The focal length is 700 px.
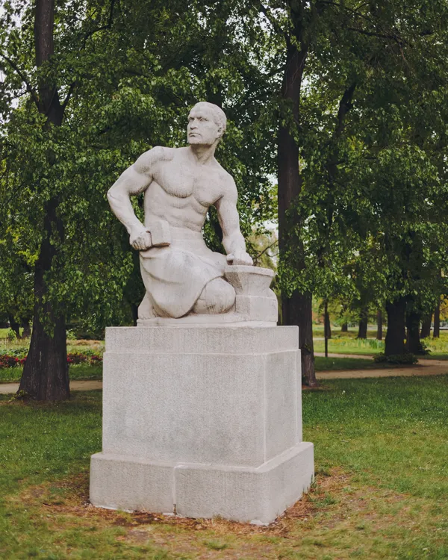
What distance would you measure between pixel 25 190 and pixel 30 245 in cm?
100

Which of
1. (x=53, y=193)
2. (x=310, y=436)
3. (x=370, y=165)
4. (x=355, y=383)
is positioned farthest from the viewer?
(x=355, y=383)

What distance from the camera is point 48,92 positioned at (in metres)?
14.0

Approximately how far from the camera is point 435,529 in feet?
18.4

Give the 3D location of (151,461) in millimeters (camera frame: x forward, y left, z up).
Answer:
(6051, 621, -1566)

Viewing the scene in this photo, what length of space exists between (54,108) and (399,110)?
281 inches

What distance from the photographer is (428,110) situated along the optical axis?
48.2 feet

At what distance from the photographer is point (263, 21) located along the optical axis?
14555 millimetres

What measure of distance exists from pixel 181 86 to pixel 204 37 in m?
1.88

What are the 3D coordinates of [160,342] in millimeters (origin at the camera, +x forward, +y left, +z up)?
(6145, 558, -545)

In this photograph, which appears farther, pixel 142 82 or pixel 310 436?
pixel 142 82

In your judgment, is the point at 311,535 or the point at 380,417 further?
the point at 380,417

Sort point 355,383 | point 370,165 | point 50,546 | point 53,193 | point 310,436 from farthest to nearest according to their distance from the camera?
point 355,383 → point 370,165 → point 53,193 → point 310,436 → point 50,546

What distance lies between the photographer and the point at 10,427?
10.9m

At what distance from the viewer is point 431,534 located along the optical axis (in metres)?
5.46

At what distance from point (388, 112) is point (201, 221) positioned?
9.16m

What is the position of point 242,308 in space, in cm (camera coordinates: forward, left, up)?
(625, -16, -26)

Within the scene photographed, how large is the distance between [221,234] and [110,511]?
9230 mm

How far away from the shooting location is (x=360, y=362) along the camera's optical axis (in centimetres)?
2539

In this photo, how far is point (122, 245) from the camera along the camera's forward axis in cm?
1262

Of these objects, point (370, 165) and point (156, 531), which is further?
point (370, 165)

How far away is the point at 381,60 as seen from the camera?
50.4 feet

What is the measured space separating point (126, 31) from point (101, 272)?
545cm
